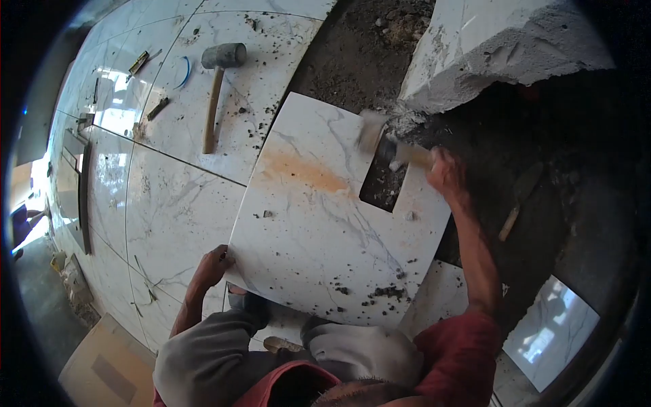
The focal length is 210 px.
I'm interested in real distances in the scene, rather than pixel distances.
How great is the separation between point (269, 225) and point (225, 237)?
0.529 feet

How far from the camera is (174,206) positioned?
499 mm

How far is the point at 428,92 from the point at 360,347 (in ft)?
1.33

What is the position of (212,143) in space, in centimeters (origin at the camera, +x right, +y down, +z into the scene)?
(-30.6, -17.7, 45.5)

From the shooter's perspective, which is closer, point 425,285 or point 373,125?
point 373,125

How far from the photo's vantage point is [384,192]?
1.670ft

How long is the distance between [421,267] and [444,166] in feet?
0.88

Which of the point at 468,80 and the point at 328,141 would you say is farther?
the point at 328,141

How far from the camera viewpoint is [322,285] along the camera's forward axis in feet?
1.58

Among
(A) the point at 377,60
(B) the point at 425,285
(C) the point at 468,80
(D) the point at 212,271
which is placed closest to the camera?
(C) the point at 468,80

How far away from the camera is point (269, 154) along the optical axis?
1.484 feet

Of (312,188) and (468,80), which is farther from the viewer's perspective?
(312,188)

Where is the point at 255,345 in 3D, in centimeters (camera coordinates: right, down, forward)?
(-24.8, 43.4, 54.4)

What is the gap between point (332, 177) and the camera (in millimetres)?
463

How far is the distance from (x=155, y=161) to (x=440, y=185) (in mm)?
788

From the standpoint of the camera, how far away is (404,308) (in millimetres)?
503

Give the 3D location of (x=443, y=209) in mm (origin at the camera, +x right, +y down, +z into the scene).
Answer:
(291, -7, 485)

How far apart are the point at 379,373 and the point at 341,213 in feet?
1.13

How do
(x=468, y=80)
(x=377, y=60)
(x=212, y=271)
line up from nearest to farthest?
1. (x=468, y=80)
2. (x=212, y=271)
3. (x=377, y=60)

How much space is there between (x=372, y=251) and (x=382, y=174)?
0.19m

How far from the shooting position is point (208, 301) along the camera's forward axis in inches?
21.94

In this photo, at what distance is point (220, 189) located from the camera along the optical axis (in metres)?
0.49

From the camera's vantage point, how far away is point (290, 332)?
59.1 centimetres
